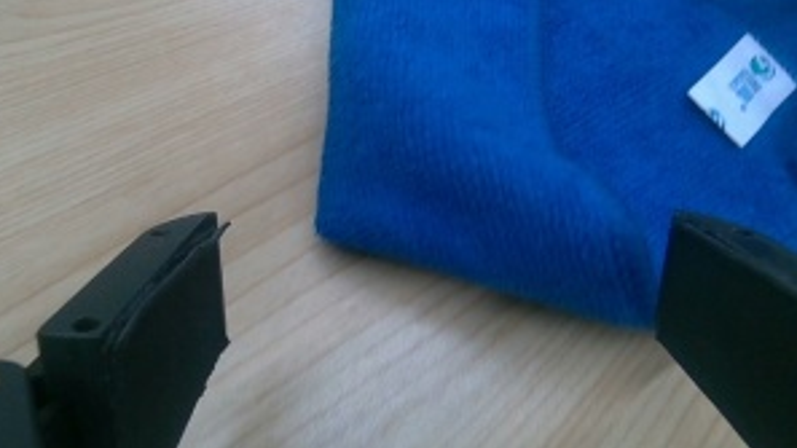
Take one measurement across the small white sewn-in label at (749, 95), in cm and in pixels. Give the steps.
Real size: about 2.1 cm
Edge pixels: (717, 63), (768, 114)
Size in the image = sqrt((768 - 717)^2 + (114 - 63)^2) = 72 px
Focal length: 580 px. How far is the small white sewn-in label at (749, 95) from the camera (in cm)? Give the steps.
Depth = focal length * real size / size in the image = 580 * 2.1 / 72 = 16.9 cm
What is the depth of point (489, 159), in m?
0.13
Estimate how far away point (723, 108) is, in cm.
16.9
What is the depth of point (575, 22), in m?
0.18
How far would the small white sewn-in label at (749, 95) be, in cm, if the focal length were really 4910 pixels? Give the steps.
Depth = focal length * real size / size in the image = 4910 * 2.1 / 72 = 143.2 cm
